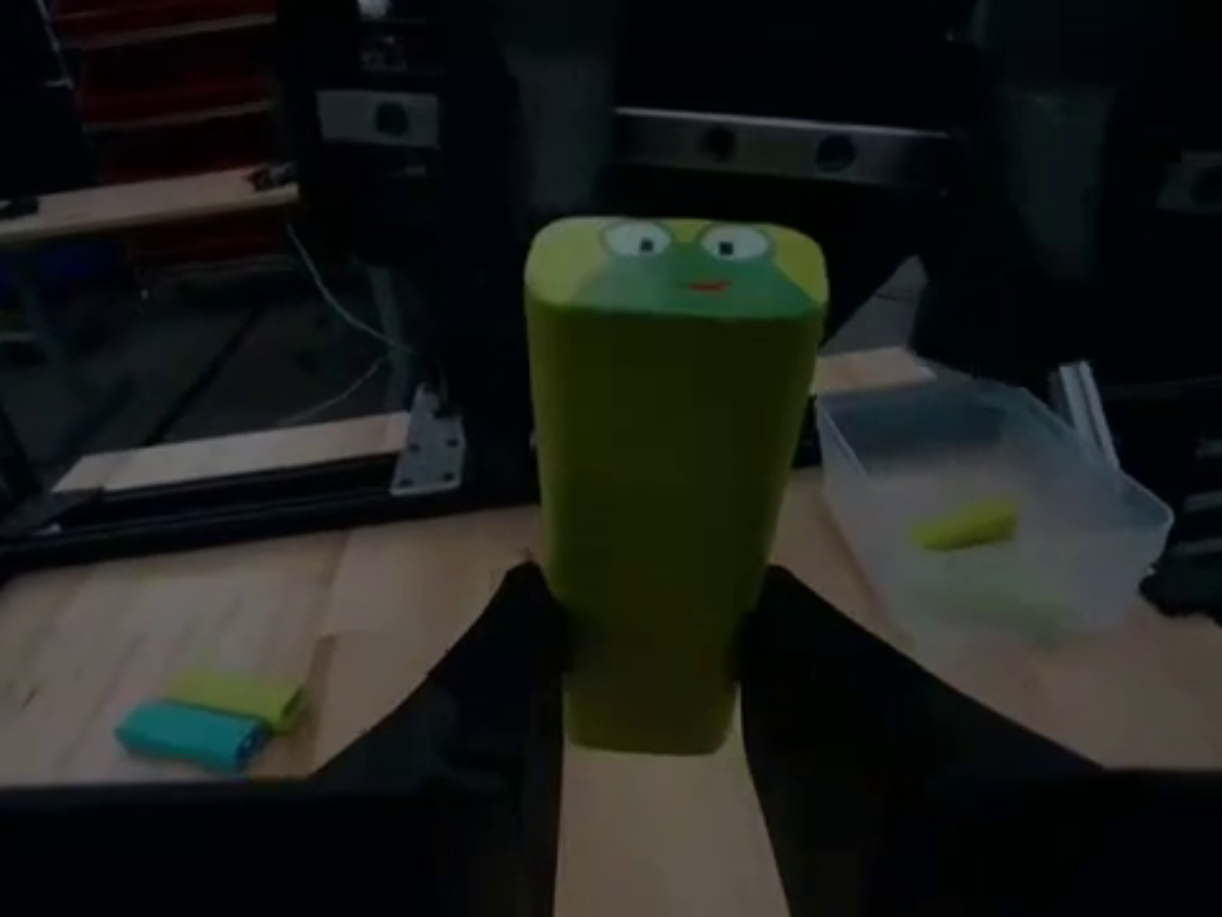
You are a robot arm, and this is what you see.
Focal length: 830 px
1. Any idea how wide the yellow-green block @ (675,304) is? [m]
I'd say 0.024 meters.
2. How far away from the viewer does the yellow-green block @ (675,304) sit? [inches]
Estimated at 2.8 inches.
